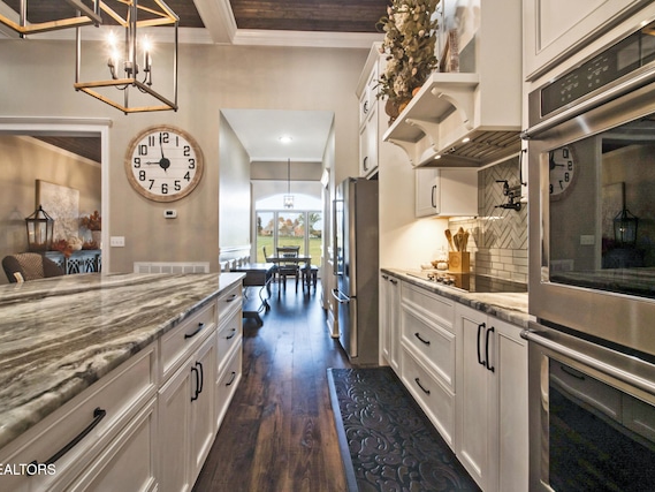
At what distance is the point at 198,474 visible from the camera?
1.40 meters

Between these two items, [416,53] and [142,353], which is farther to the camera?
[416,53]

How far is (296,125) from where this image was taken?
451 centimetres

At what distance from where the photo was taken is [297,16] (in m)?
3.33

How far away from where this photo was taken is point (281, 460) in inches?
65.0

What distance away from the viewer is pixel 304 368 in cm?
280

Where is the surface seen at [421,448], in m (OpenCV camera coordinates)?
(0.51, 1.10, 1.74)

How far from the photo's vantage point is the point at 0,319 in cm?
96

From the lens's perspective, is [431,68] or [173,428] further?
[431,68]

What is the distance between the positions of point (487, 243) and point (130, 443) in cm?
231

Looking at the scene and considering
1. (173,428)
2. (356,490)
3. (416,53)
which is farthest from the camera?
(416,53)

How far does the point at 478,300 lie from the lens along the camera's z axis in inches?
53.1

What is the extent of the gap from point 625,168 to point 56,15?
4.88m

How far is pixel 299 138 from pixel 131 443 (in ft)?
16.7

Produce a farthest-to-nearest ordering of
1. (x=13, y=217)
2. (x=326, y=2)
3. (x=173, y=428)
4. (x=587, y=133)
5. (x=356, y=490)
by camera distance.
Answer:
(x=13, y=217) → (x=326, y=2) → (x=356, y=490) → (x=173, y=428) → (x=587, y=133)

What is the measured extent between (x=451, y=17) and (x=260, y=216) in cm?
804

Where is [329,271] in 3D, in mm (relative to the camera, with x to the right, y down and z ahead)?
(29, 368, 4584)

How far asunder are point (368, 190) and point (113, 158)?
2893mm

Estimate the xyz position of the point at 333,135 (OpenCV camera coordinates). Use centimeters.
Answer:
(7, -137, 393)

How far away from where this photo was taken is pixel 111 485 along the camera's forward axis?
716mm

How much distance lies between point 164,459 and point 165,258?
2936mm

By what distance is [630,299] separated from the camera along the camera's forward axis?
0.70m
